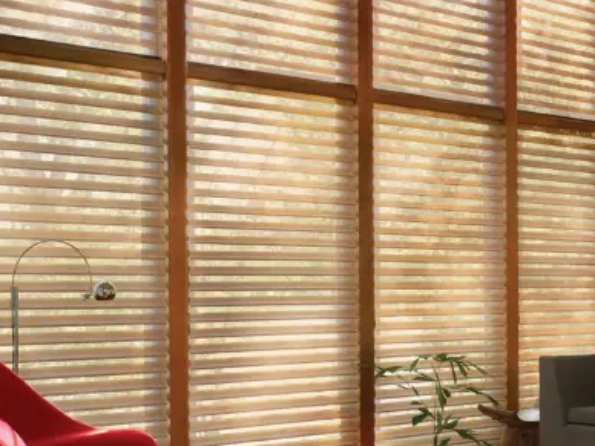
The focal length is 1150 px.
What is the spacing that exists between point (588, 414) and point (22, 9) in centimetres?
408

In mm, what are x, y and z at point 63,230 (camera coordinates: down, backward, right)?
(43, -6255, -1250)

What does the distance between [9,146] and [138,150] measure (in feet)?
2.55

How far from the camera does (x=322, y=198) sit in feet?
24.2

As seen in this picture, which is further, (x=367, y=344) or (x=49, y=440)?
(x=367, y=344)

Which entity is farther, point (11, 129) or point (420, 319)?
point (420, 319)

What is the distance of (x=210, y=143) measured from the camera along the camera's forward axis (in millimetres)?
6877

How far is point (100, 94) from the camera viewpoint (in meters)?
6.48

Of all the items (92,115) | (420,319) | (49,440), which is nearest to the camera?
(49,440)

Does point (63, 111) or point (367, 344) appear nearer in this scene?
point (63, 111)

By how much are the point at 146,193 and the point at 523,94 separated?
346cm

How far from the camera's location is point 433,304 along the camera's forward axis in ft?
26.1

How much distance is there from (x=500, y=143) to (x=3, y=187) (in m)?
3.91

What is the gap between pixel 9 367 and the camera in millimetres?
6117

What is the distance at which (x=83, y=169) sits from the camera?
635 centimetres

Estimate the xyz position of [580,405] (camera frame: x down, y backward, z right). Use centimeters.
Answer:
(116, -721, 180)

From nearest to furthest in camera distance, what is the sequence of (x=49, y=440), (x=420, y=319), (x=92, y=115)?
(x=49, y=440)
(x=92, y=115)
(x=420, y=319)

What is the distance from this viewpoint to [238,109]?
23.1 feet

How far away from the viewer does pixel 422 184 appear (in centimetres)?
798

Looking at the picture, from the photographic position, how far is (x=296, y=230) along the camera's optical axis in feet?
23.7

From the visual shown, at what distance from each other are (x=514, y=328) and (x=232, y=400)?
99.7 inches

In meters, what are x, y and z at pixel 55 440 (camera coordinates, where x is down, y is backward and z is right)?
(1.02, -5.41, -1.12)

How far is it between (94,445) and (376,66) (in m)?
3.50
